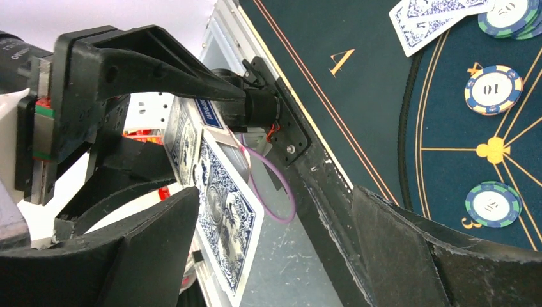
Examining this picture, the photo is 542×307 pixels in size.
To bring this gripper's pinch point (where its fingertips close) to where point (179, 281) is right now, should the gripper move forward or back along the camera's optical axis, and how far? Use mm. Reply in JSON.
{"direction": "back", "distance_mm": 30}

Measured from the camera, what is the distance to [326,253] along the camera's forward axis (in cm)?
41.5

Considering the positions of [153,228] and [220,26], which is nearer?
[153,228]

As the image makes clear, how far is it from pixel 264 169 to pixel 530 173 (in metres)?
0.363

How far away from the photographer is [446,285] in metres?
0.068

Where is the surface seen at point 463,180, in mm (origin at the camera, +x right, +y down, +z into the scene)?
(186, 23, 272)

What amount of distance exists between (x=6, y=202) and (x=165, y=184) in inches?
4.44

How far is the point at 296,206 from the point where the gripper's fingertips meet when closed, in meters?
0.313

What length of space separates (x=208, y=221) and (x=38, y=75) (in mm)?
103

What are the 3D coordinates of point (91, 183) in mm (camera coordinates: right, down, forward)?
(-115, 16, 171)

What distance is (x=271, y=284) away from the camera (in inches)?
20.58

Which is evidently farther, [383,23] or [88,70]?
[383,23]

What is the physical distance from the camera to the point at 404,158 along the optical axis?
0.316 meters

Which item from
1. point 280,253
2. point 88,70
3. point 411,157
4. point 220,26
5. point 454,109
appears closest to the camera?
point 88,70

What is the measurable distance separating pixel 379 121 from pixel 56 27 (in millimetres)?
577

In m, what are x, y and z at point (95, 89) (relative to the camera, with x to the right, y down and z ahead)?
(-0.077, -0.029, 0.117)

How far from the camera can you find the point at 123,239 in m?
0.076

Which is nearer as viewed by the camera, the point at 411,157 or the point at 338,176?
the point at 411,157

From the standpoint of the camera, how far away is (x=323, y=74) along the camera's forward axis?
39.7 cm

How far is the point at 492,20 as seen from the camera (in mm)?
235

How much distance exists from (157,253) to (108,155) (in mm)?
129

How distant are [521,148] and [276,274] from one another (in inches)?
16.14

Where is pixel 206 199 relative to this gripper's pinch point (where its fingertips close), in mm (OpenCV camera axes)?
(-37, -2, 9)

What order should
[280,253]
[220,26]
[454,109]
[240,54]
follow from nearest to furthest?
[454,109] < [280,253] < [240,54] < [220,26]

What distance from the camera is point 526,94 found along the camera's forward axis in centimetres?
23.2

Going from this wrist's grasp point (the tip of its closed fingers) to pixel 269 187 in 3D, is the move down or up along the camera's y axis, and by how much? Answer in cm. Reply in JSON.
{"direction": "down", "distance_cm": 2.7}

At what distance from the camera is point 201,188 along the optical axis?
162 mm
